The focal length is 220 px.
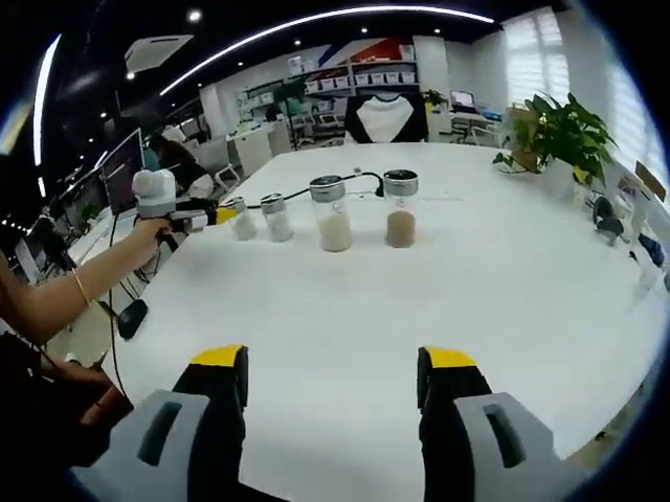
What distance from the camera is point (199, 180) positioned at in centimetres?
174.2

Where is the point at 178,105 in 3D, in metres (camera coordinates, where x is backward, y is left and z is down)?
(-3.948, 4.257, -4.011)

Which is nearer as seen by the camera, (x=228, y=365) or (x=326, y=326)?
(x=228, y=365)

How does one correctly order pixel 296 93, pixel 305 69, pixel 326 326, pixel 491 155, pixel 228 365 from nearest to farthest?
pixel 228 365 < pixel 326 326 < pixel 491 155 < pixel 296 93 < pixel 305 69

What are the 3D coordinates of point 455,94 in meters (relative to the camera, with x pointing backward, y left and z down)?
(-2.150, -1.733, -2.186)

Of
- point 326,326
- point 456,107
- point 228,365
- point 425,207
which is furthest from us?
point 456,107

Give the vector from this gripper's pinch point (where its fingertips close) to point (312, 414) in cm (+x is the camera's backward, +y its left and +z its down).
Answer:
(-5.9, 3.3, 12.1)

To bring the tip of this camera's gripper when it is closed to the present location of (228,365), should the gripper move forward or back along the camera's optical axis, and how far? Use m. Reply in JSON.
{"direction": "back", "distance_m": 0.047}

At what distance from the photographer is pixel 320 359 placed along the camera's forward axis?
0.792ft

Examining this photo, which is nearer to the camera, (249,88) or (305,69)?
(305,69)

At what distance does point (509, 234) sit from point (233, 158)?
3.67 metres

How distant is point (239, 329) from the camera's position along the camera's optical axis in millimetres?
288

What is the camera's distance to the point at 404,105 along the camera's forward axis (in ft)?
3.02

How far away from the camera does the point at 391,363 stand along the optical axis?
8.74 inches

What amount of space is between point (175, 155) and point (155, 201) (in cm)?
182.8

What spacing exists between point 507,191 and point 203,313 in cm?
79.7

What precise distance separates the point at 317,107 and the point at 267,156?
2141 mm

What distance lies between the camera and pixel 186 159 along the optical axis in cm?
159.5

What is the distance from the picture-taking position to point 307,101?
4.24m

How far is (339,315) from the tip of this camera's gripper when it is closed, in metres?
0.16

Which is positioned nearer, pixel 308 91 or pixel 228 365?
pixel 228 365

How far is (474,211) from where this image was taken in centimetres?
42.3

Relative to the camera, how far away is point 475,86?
2.96 meters

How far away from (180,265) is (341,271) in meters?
0.40

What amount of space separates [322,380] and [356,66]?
17.260 feet

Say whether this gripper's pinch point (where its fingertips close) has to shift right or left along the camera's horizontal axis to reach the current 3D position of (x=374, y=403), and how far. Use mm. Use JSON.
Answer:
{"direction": "right", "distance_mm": 33}

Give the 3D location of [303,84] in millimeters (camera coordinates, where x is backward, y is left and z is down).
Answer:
(-2881, 490, -2764)
